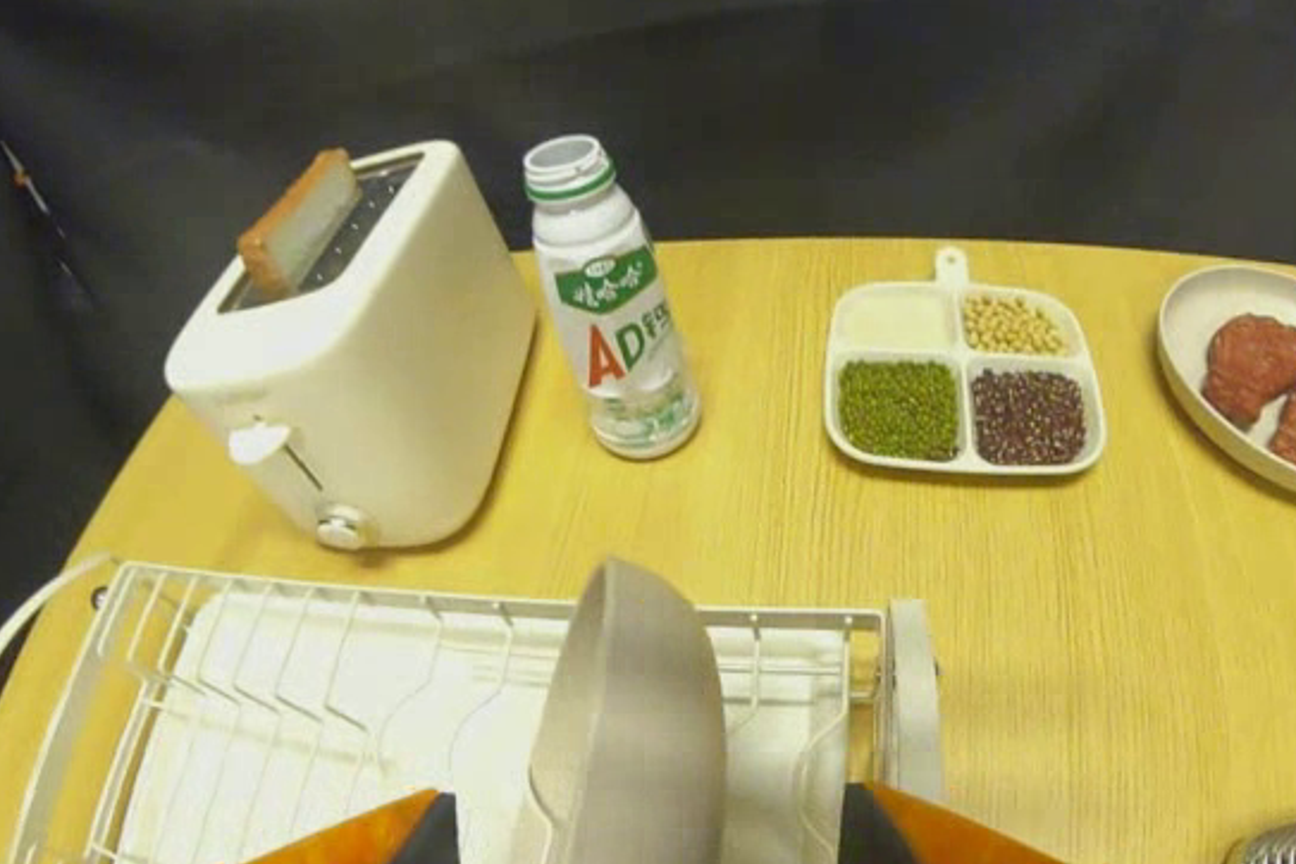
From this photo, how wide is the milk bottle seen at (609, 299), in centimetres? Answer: 5.4 cm
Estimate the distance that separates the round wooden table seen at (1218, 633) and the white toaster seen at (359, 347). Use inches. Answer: 16.5 in
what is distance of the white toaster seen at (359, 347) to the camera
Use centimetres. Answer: 31.3 cm
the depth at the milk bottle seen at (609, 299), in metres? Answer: 0.336 m
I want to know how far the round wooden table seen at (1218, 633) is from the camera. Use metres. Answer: 0.296 m
